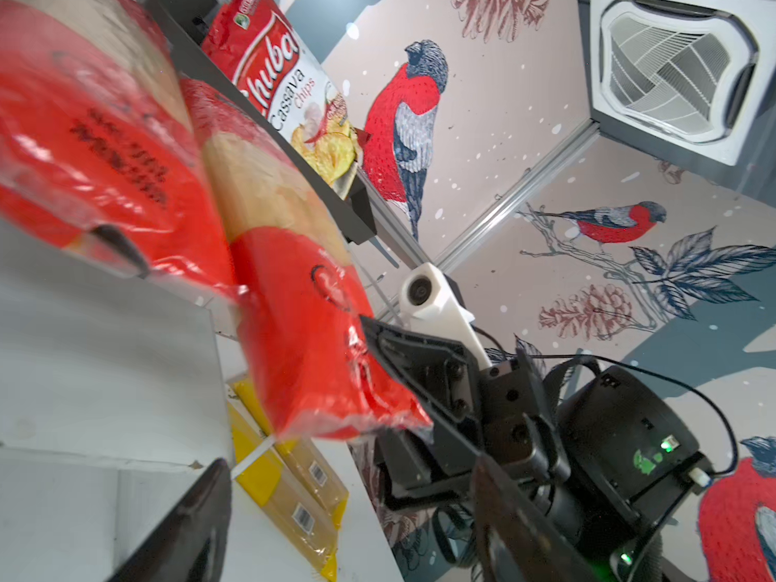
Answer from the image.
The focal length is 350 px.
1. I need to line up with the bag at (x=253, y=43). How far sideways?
10.0 cm left.
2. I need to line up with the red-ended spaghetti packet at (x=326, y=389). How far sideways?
0.6 cm left.
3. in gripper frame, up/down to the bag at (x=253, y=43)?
12.4 cm up.
